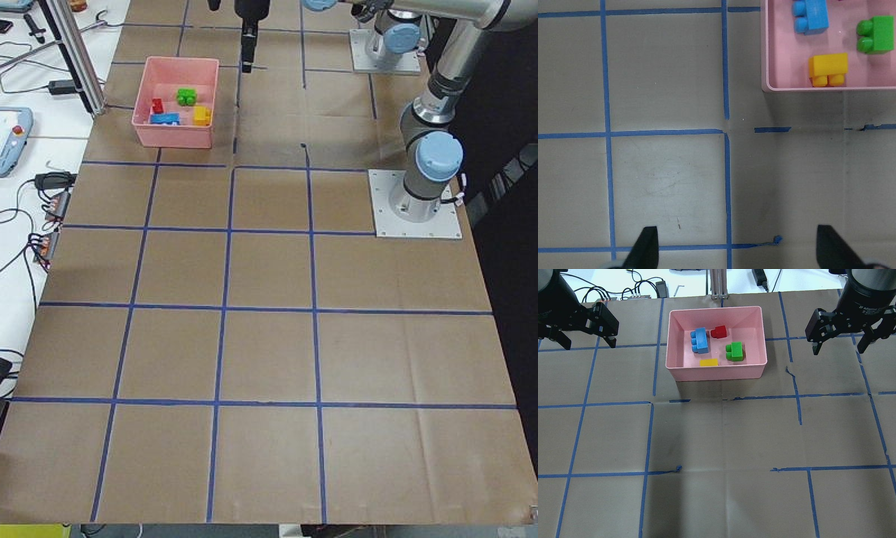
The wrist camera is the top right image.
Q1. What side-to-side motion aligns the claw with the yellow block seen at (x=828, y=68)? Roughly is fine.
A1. right: 19 cm

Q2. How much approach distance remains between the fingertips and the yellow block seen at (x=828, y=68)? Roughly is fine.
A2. 34 cm

